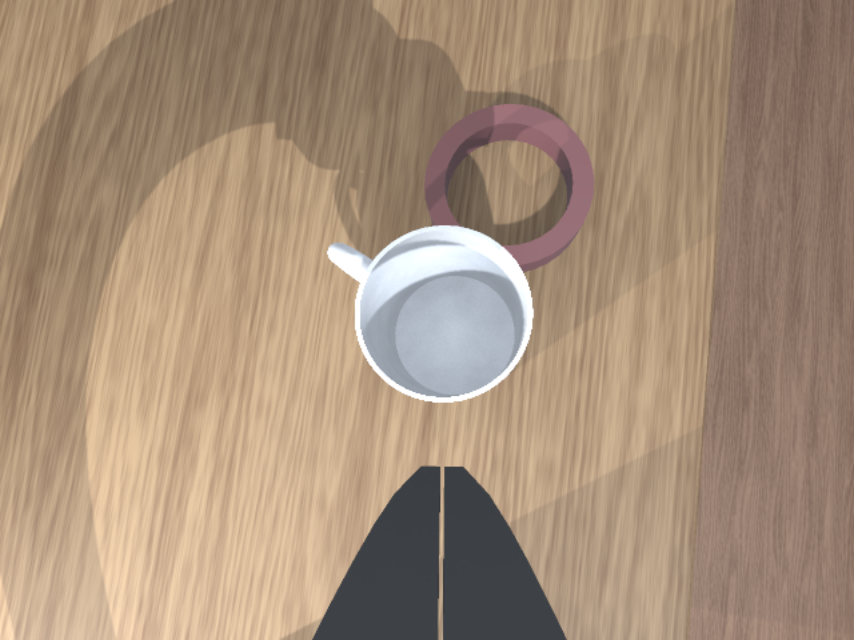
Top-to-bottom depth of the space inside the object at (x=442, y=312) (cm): 9.9 cm
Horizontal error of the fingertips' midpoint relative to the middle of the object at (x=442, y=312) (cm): 5.9 cm
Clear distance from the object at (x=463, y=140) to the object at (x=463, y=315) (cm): 0.6 cm
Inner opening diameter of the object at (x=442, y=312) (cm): 7.5 cm
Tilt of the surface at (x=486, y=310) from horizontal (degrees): 0 deg
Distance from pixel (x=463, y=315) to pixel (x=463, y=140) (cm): 10.6 cm
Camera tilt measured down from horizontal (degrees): 81 deg
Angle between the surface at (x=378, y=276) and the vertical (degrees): 1 deg
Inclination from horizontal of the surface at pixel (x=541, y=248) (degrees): 1 deg
